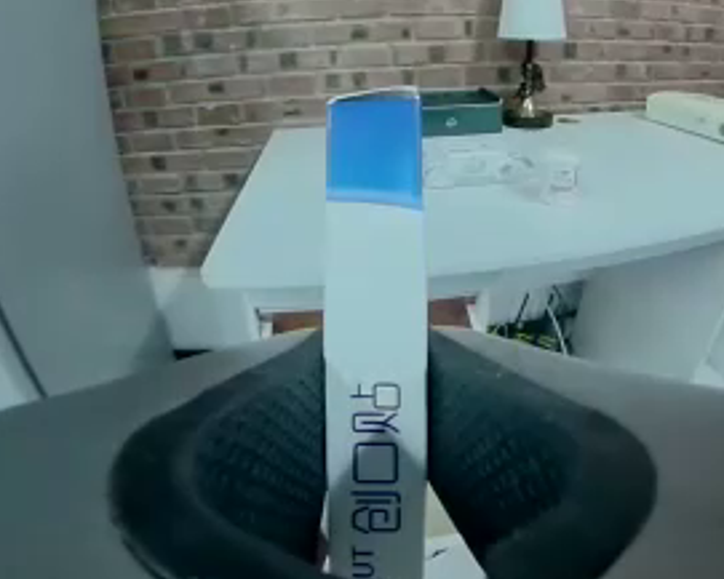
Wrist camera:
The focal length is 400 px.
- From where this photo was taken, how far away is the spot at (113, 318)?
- 92.9 cm.
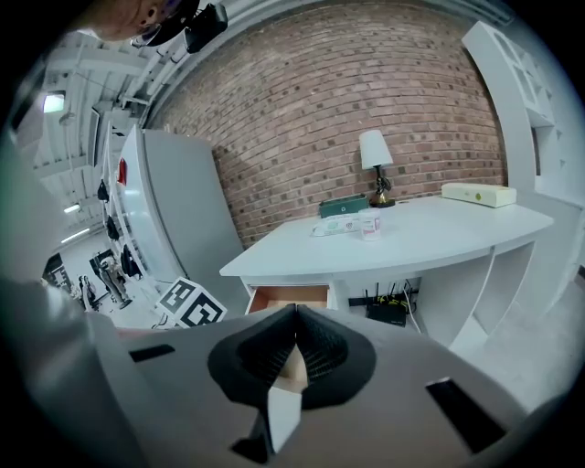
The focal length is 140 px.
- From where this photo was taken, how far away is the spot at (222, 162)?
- 98.3 cm.
